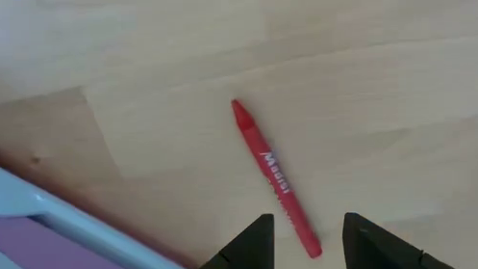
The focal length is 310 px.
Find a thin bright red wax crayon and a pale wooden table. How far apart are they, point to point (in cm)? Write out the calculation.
Thin bright red wax crayon: pixel (275, 179), depth ~ 15.2 cm
Pale wooden table: pixel (429, 115), depth ~ 13.9 cm
Offset across the image ~ 7.5 cm
Depth offset = 15.2 - 13.9 = 1.3 cm
Straight-line distance = sqrt(offset across the image**2 + depth offset**2) = sqrt(7.5**2 + 1.3**2) = 7.6 cm
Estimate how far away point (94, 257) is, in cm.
14.5
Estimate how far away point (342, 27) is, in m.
0.13
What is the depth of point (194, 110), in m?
0.14
